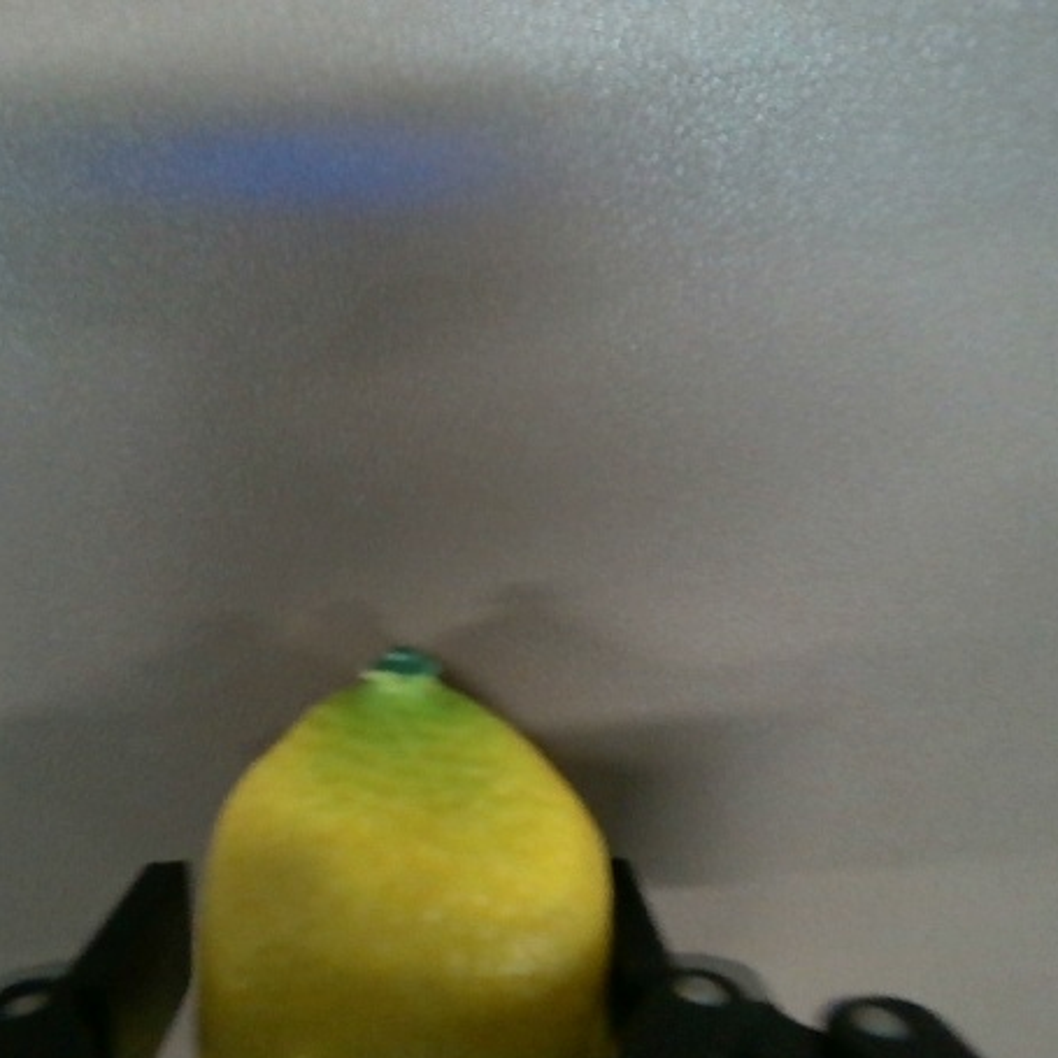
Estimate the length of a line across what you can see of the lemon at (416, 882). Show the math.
True size ≈ 5.9 cm
Edges: (201, 882), (610, 882)
Size in pixels = 610 − 201 = 409 px
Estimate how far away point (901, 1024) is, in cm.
10.1
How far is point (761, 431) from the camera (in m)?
0.13
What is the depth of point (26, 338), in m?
0.12
